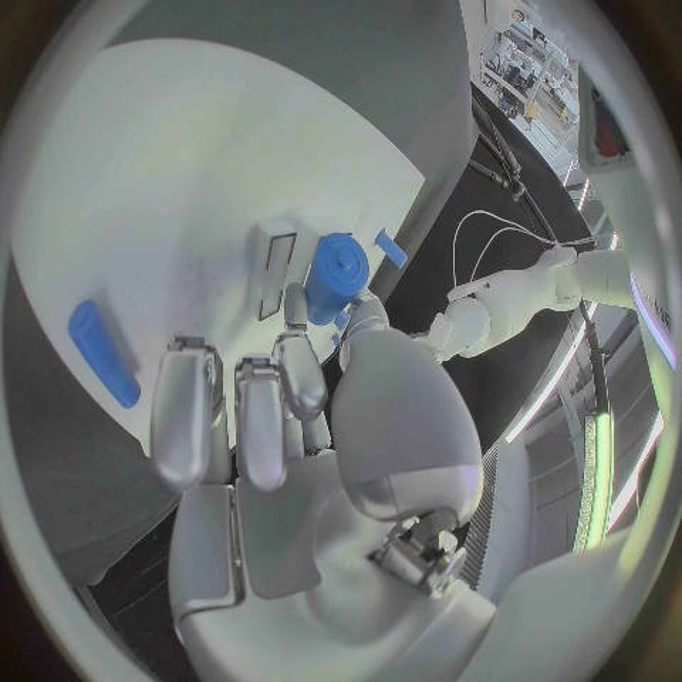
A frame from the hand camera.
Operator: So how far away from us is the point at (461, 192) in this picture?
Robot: About 0.495 meters
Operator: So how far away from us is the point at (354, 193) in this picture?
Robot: About 0.141 meters
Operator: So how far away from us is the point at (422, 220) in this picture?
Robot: About 0.406 meters
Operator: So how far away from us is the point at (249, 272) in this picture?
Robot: About 0.109 meters
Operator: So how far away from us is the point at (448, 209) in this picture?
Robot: About 0.539 meters
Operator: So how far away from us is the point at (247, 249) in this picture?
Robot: About 0.098 meters
